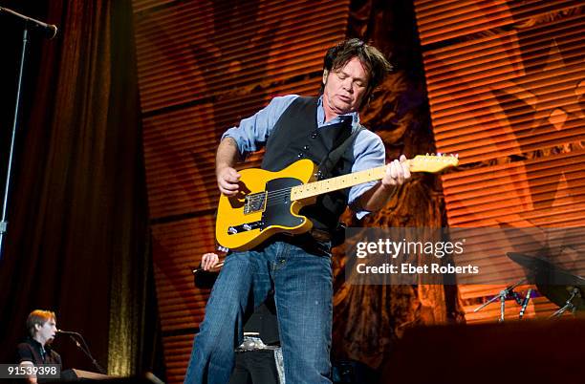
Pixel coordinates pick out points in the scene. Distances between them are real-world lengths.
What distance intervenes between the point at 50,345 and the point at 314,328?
3.50 m

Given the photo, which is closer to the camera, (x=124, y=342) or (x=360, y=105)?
(x=360, y=105)

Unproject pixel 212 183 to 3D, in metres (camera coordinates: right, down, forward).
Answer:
(-0.67, -0.07, 5.57)

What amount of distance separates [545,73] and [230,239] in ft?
9.14

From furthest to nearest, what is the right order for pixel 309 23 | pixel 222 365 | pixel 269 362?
1. pixel 309 23
2. pixel 269 362
3. pixel 222 365

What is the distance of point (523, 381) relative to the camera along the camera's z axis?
2.84ft

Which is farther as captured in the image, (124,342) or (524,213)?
(124,342)

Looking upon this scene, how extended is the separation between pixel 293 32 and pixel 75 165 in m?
2.18

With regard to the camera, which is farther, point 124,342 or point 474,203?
point 124,342

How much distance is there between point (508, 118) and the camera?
15.1 ft

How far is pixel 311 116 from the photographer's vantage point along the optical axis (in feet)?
9.78

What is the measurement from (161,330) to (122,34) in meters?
2.69

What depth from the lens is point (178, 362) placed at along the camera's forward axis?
5.45 metres

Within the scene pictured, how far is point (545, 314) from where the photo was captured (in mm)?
4258

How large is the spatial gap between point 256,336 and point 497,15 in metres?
3.04

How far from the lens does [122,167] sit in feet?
19.2

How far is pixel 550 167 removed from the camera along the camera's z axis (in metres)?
4.47

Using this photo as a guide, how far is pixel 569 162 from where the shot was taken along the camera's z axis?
441 centimetres

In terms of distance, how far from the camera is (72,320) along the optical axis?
5406 millimetres

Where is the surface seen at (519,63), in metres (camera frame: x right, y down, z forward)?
(1.58, -0.89, 4.62)

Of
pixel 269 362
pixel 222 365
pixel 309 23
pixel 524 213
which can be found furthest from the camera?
pixel 309 23

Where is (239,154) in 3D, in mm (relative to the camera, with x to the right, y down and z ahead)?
(-251, -178, 3143)

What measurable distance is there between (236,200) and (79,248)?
294cm
